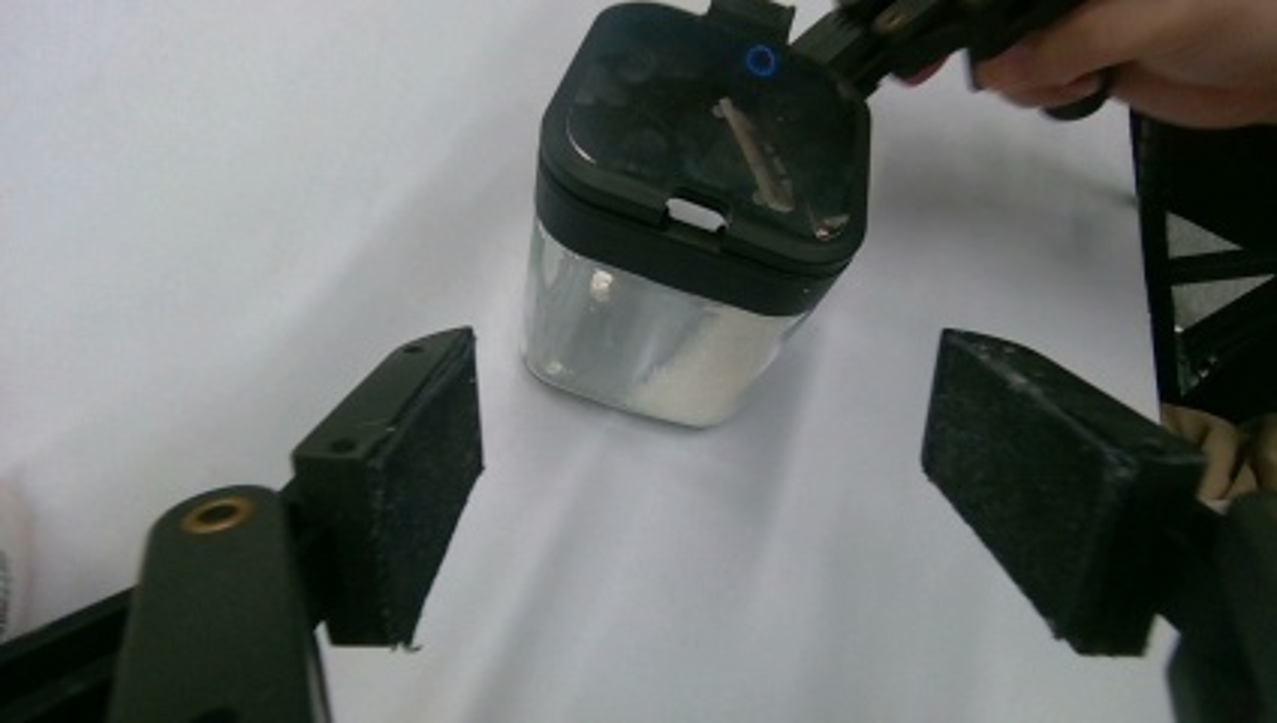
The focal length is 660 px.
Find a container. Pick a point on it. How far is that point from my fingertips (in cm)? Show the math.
Where the fingertips would meet: at (697, 373), depth ≈ 11.2 cm
Container: at (703, 170), depth ≈ 13.8 cm
Ahead = object depth - fingertip depth = 13.8 - 11.2 = 2.6 cm
Right of the fingertips ≈ 0.4 cm
Down from the fingertips ≈ -4.2 cm
Straight-line distance = √(ahead² + right² + down²) = √(2.6² + 0.4² + (-4.2)²) = 5.0 cm
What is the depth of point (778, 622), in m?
0.18
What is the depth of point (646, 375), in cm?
18.0
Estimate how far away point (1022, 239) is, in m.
0.29
